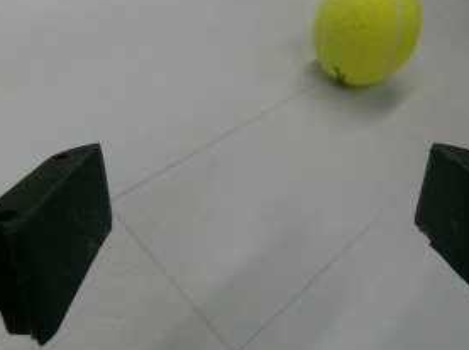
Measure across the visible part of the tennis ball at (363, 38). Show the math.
Actual size ≈ 6.2 cm
Endpoints: (312, 38), (417, 38)
Size in the image = 417 - 312 = 105 px
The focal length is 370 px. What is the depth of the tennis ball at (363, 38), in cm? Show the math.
Distance from the camera = focal length × actual size / size in the image = 370 × 6.2 / 105 = 21.8 cm
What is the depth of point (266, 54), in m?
0.267
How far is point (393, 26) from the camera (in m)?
0.207
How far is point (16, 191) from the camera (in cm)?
7.4
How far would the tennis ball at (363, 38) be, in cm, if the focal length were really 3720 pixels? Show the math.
Distance from the camera = focal length × actual size / size in the image = 3720 × 6.2 / 105 = 219.7 cm
